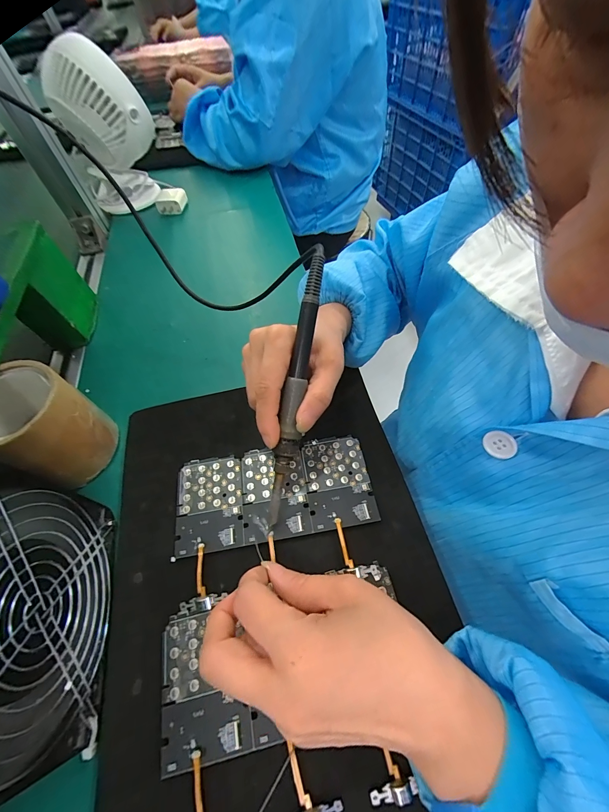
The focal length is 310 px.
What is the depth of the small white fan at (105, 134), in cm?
50.4
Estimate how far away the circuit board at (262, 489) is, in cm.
26.6
